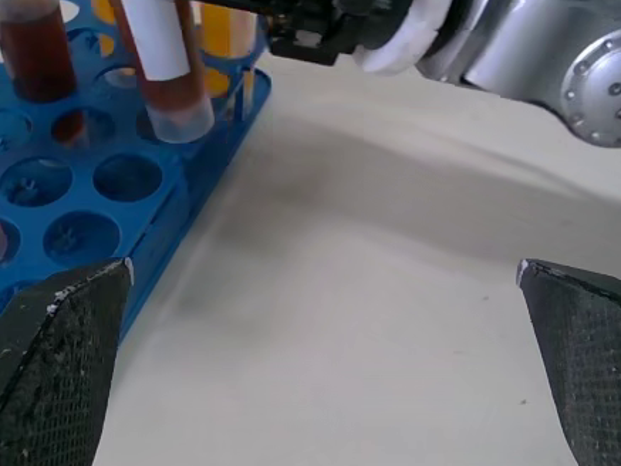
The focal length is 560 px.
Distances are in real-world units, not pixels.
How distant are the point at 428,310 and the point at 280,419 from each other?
0.088m

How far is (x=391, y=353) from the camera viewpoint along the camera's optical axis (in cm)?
24.6

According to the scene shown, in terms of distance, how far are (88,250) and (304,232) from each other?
105 mm

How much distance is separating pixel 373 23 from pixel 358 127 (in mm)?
140

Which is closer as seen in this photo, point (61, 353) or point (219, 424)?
point (61, 353)

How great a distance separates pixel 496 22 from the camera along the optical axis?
21.3cm

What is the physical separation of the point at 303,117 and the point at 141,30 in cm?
14.8

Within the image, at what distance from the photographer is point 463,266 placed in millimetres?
283

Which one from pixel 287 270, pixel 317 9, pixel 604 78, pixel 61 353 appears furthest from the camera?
pixel 287 270

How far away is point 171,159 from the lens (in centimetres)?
23.9

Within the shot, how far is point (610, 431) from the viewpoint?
78 mm

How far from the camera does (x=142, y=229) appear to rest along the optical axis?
0.215 m

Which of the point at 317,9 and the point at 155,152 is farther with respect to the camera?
the point at 155,152

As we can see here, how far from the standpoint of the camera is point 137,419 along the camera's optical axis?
211 millimetres

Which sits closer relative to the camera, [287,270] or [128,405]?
[128,405]

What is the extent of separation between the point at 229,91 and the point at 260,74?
3.01 inches

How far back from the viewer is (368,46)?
0.681 ft

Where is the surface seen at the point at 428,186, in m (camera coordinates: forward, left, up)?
(0.314, -0.064, 0.025)

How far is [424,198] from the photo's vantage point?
1.011 ft

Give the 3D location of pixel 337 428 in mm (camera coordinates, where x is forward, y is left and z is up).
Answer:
(222, -10, -77)

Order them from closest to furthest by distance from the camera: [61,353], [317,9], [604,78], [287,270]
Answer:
[61,353]
[317,9]
[604,78]
[287,270]

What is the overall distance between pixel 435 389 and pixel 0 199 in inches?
7.66

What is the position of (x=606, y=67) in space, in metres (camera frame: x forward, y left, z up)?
(0.218, -0.111, 0.063)
